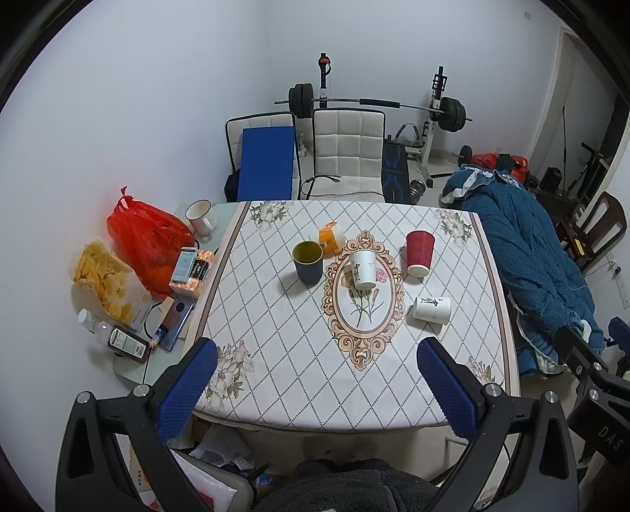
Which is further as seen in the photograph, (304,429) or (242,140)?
(242,140)

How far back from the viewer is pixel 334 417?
45.5 centimetres

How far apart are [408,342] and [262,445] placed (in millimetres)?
962

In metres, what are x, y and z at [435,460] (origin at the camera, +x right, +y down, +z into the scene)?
(0.616, 0.992, 0.837)

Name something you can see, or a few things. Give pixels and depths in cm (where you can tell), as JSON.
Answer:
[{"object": "white paper cup", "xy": [363, 270], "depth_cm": 59.3}, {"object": "orange cup", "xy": [330, 240], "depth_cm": 64.6}, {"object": "red ribbed cup", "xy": [419, 252], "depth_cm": 60.5}, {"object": "patterned tablecloth", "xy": [276, 355], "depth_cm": 54.3}, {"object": "red bag", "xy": [148, 242], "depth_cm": 56.9}, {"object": "snack bag", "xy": [106, 282]}]

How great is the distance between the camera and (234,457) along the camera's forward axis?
2.755ft

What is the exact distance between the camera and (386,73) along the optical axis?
1.562 metres

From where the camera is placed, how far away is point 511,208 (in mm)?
1266

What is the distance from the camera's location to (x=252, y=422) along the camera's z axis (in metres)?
0.461

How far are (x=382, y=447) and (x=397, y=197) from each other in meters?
1.641

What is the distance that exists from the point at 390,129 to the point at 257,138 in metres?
1.536

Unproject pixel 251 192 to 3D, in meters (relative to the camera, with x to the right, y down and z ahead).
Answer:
(-0.343, -0.403, 1.211)

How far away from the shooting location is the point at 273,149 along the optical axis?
117.3 cm

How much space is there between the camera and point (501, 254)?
1135mm

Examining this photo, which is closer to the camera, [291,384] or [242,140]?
[291,384]

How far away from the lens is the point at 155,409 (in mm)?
63

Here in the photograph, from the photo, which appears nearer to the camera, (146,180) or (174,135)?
(146,180)

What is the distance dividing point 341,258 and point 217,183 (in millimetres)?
915
